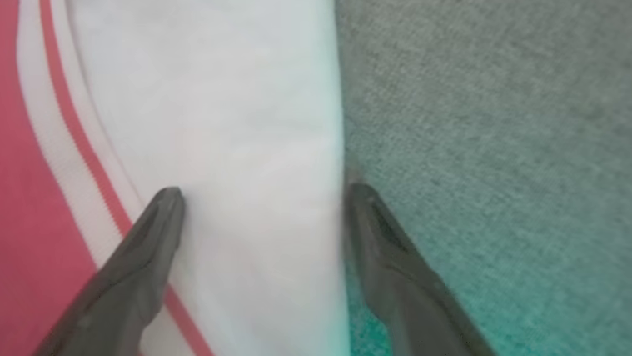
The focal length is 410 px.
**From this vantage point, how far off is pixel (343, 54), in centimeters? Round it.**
Estimated at 10 cm.

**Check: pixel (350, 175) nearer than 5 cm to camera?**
No.

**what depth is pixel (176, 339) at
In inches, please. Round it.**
It's about 4 in away.

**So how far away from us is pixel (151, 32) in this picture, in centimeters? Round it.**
I'd say 10 cm.

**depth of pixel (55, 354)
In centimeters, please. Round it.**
The depth is 6 cm.

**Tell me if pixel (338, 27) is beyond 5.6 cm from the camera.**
Yes.

